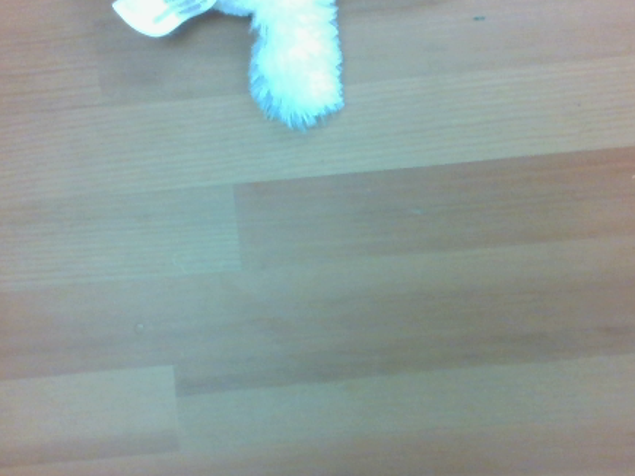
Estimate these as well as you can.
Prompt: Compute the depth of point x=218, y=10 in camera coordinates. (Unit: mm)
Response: Point x=218, y=10 sits about 462 millimeters away.

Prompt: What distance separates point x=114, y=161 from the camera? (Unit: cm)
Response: 46.7 centimeters or so.

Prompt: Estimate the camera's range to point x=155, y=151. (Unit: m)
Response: The depth is 0.467 meters.

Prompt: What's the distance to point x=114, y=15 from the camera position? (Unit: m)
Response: Point x=114, y=15 sits about 0.468 meters away.

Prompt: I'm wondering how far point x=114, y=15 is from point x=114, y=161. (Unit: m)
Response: Around 0.077 meters, point to point.

